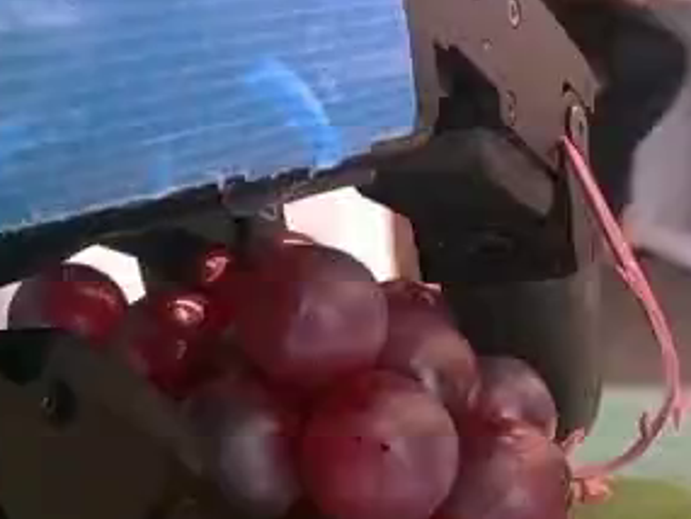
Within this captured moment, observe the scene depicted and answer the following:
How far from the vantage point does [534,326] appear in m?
0.13

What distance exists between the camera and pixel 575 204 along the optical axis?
12.7 cm

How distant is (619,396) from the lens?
0.38 metres

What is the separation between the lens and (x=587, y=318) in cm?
13.1

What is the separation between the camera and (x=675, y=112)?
2081mm

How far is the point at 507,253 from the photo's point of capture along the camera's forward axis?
129 mm
